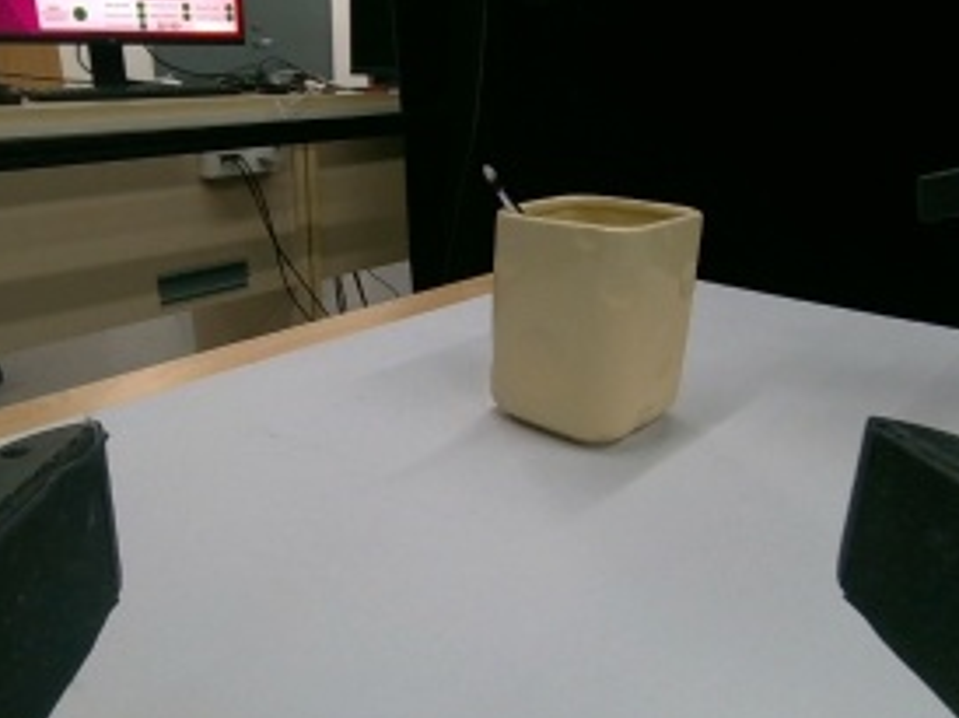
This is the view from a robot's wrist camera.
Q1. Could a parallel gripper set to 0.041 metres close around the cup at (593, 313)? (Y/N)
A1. N

